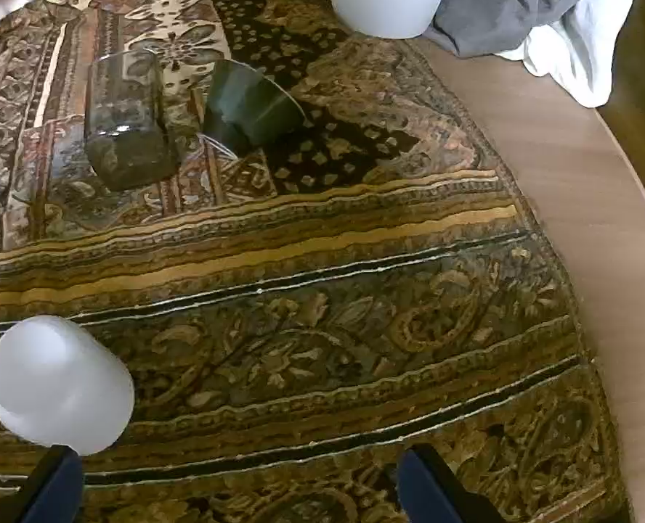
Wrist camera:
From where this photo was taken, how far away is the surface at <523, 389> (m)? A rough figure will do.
0.24 m
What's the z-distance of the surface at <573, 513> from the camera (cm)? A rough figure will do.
21 cm
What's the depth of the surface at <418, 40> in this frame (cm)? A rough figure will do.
43 cm
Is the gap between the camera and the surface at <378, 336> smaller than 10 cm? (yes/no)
no
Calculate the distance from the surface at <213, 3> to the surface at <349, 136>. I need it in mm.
273 mm
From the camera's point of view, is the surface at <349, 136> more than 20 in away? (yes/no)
no
